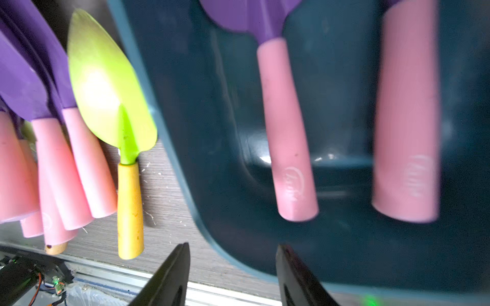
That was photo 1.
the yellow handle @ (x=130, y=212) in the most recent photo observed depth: 0.177 metres
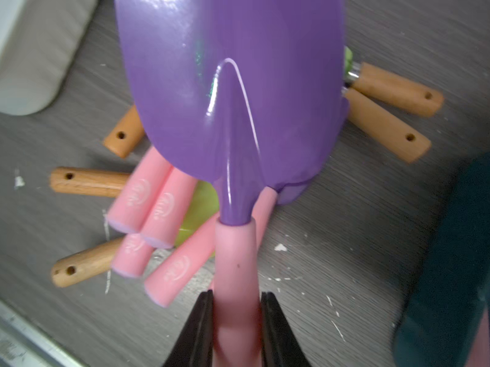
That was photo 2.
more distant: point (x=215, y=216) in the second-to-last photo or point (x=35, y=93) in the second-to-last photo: Point (x=35, y=93) in the second-to-last photo
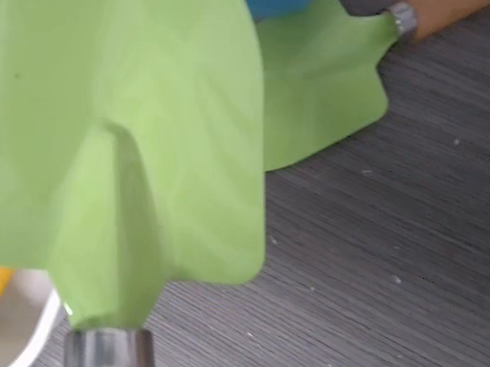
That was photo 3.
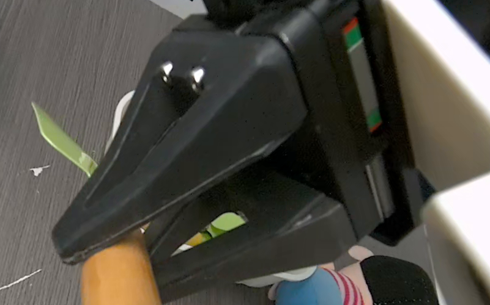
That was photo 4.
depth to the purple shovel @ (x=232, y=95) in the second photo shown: 0.072 metres
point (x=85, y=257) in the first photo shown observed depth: 0.304 metres
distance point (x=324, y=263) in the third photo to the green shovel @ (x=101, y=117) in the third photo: 0.164 metres
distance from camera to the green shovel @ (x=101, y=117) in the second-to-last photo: 0.084 metres
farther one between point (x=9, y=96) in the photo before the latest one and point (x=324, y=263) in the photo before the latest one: Point (x=324, y=263) in the photo before the latest one
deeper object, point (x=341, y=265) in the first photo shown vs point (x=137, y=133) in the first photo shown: Point (x=137, y=133) in the first photo shown
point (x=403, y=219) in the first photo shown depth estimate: 0.092 metres
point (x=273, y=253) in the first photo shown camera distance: 0.111 metres
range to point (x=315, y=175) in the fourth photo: 0.131 metres
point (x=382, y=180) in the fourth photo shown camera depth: 0.140 metres
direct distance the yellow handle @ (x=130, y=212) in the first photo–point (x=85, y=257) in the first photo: 0.235 metres
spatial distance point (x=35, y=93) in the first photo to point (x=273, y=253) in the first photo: 0.237 metres
